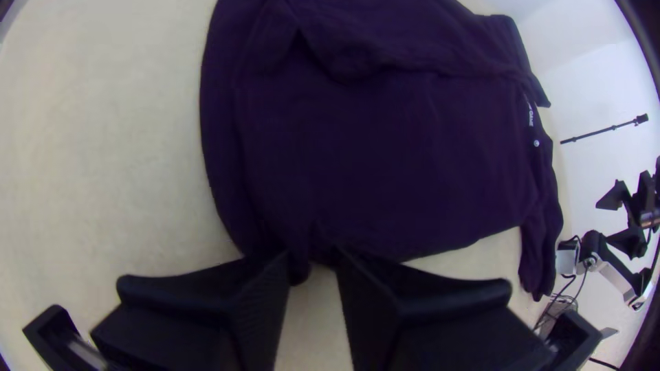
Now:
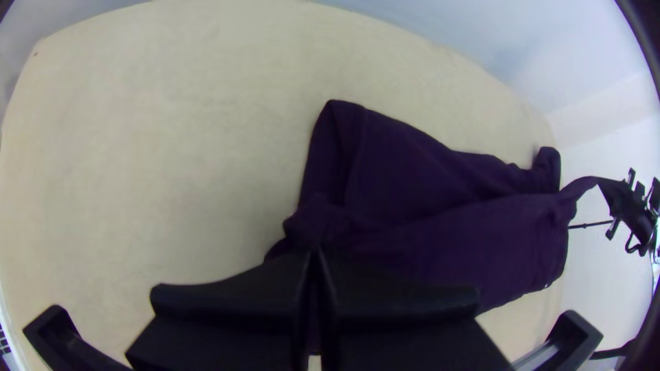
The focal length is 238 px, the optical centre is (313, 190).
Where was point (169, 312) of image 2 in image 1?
on the gripper
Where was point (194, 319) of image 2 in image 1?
on the gripper
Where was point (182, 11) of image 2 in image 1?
out of view
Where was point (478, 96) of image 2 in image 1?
out of view
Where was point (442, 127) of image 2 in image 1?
out of view
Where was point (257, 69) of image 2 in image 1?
out of view
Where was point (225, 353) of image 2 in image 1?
on the gripper
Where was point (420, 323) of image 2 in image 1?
on the gripper
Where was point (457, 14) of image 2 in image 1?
out of view
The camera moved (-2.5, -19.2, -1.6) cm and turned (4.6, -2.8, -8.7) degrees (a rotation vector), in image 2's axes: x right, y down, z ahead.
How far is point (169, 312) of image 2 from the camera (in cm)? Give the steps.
Match in image 1: it moves with the camera, so can't triangulate
Depth by eye ≈ 4.0 cm
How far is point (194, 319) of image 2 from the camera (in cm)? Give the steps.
Match in image 1: it moves with the camera, so can't triangulate
Depth by eye ≈ 4.0 cm
